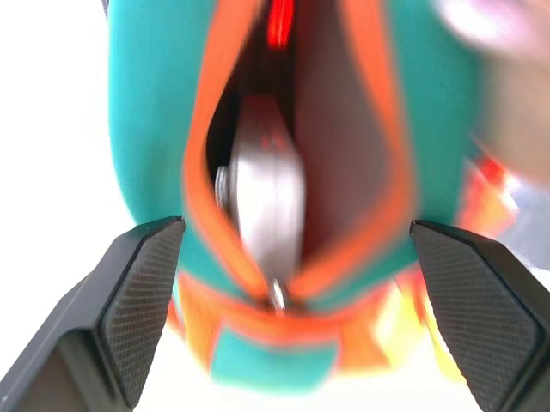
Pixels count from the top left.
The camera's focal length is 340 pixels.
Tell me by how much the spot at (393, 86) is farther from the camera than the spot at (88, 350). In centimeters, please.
2.3

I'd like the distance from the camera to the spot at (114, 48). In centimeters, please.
7.7

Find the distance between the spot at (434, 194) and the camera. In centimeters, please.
9.4

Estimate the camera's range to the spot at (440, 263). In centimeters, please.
8.6

